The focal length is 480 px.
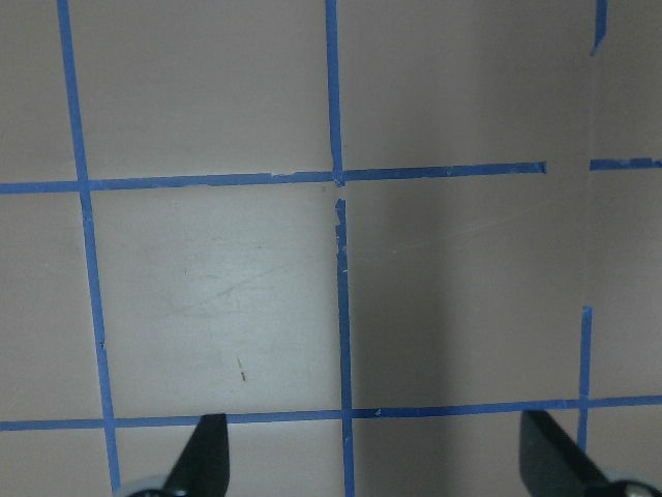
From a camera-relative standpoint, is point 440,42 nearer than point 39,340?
Yes

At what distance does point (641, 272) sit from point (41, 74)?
1.950ft

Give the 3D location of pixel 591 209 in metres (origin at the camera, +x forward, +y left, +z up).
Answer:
(0.456, -0.245, 0.039)

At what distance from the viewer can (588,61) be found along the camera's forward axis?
435mm

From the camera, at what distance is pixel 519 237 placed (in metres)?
0.460

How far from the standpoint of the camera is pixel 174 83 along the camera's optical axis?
0.436 metres

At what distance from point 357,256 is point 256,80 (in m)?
0.187

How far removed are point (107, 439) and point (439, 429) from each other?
339 mm

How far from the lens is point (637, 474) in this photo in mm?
501

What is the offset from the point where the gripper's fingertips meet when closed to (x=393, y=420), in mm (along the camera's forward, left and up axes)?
(328, -48, -116)

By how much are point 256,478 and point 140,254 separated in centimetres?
25.9

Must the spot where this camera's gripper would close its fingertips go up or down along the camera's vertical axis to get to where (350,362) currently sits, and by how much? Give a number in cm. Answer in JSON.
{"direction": "down", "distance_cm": 5.5}

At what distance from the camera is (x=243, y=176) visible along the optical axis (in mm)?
449

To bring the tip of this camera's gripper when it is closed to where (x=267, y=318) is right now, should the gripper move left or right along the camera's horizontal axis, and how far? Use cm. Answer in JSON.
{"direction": "left", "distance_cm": 7.8}

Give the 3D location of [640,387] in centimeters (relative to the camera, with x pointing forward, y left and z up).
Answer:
(48.6, -31.2, -13.9)

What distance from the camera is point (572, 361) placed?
480 mm

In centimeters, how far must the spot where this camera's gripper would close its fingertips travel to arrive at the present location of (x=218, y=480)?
5.2

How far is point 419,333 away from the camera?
1.557ft

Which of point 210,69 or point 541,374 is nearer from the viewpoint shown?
point 210,69

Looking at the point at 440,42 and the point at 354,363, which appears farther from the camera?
the point at 354,363

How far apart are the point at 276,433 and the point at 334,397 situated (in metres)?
0.071

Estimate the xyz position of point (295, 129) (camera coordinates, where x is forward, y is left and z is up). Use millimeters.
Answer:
(443, 36, 111)

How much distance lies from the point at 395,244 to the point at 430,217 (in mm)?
42

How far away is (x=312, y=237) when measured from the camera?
0.459 metres

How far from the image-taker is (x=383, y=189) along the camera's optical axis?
17.82 inches
